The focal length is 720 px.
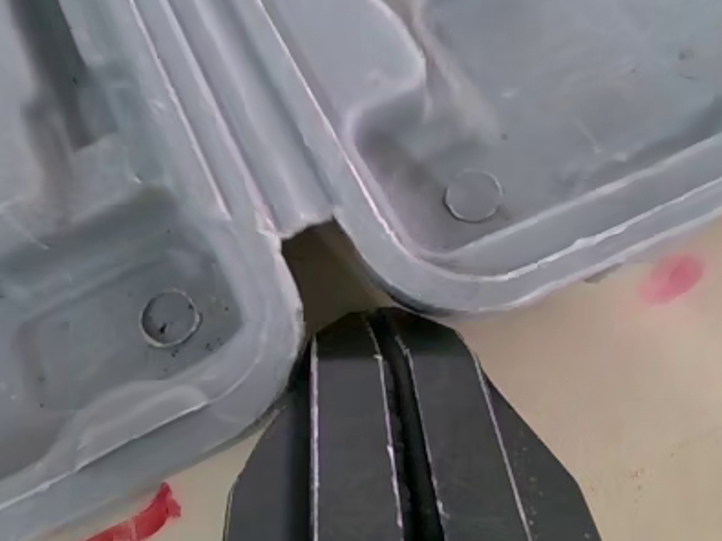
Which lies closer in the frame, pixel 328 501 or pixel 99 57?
pixel 328 501

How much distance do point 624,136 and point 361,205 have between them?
0.133 ft

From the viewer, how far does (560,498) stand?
6.3cm

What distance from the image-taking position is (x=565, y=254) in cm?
8.2

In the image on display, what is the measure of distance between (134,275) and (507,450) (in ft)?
0.19

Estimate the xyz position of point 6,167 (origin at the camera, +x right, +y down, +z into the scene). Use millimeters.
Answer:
(-48, -14, 93)

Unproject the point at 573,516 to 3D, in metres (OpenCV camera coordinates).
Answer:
(0.018, 0.021, 0.062)

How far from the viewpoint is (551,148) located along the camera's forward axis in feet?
0.33

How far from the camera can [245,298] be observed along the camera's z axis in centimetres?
8.1

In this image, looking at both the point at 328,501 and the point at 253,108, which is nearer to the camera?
the point at 328,501

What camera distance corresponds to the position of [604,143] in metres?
0.10

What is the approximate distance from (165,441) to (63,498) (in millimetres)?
13

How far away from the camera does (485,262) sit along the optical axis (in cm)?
8.3

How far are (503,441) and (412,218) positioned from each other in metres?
0.03

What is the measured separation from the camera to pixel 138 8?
9.4 cm

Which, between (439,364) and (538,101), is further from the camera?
(538,101)

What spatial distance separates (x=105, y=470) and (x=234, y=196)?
1.35 inches

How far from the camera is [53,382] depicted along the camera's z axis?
0.10 metres

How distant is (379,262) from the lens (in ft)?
0.27

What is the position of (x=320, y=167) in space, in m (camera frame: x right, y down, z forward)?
(-0.005, -0.012, 0.085)

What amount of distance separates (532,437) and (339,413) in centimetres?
1.9
